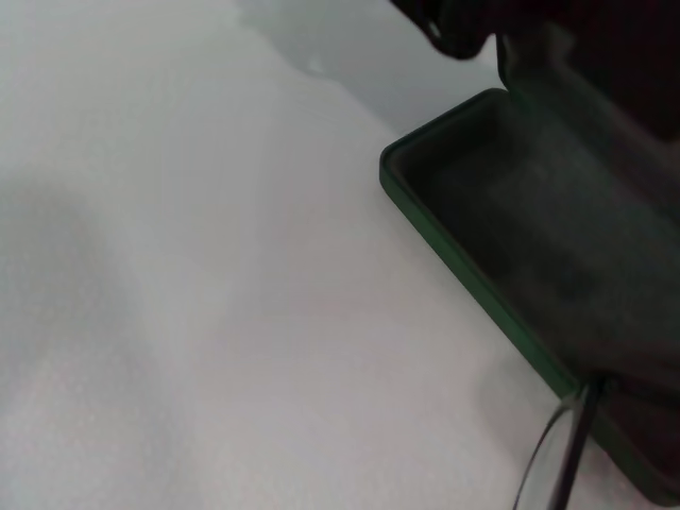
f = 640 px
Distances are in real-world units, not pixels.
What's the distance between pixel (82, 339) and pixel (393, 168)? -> Roughly 0.126 m in a straight line.
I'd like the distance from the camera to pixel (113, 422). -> I'd estimate 0.212 m.
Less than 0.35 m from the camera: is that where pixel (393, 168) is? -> Yes.
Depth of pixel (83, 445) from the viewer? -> It's about 0.208 m away.
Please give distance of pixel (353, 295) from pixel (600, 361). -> They're about 0.085 m apart.
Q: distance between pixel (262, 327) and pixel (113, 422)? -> Straight line: 0.057 m.
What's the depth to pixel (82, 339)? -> Roughly 0.224 m.
